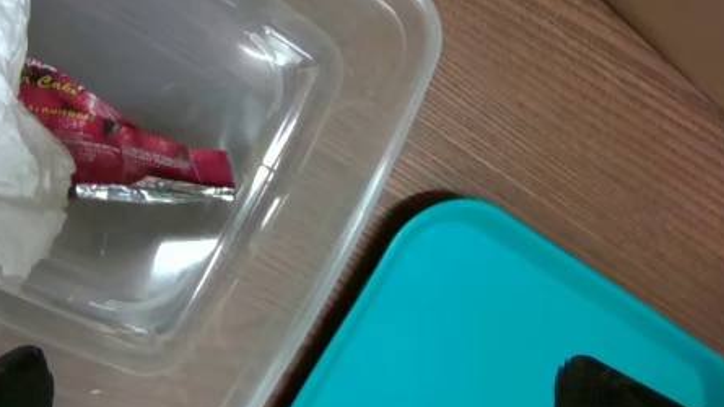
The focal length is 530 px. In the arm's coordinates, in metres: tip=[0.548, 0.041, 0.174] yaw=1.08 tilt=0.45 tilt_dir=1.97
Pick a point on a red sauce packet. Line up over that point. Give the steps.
Red sauce packet: pixel (135, 168)
Spot straight below the gripper: (199, 218)
Gap right in the image ≈ -0.029 m
Gap up in the image ≈ 0.027 m
Image right, in the arm's axes = (cos(yaw), sin(yaw)) = (cos(1.08), sin(1.08)) = (0.471, 0.882)
Image up, in the arm's axes = (-sin(yaw), cos(yaw)) = (-0.882, 0.471)
Move = gap right × image right + gap up × image up = -0.029 × (0.471, 0.882) + 0.027 × (-0.882, 0.471) = (-0.037, -0.013) m
Goal = tip + move = (0.548, 0.041) + (-0.037, -0.013) = (0.511, 0.028) m
Distance to move = √((-0.037)² + (-0.013)²) = 0.039 m
Lined up to begin with (within 0.02 m)? 0.039 ≥ 0.02, so no
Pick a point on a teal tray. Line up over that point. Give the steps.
Teal tray: pixel (425, 401)
Spot straight below the gripper: (199, 218)
Gap right in the image ≈ 0.130 m
Gap up in the image ≈ -0.115 m
Image right, in the arm's axes = (cos(yaw), sin(yaw)) = (cos(1.08), sin(1.08)) = (0.471, 0.882)
Image up, in the arm's axes = (-sin(yaw), cos(yaw)) = (-0.882, 0.471)
Move = gap right × image right + gap up × image up = 0.130 × (0.471, 0.882) + (-0.115) × (-0.882, 0.471) = (0.163, 0.060) m
Goal = tip + move = (0.548, 0.041) + (0.163, 0.060) = (0.711, 0.101) m
Distance to move = √(0.163² + 0.060²) = 0.174 m
Lined up to begin with (within 0.02 m)? 0.174 ≥ 0.02, so no
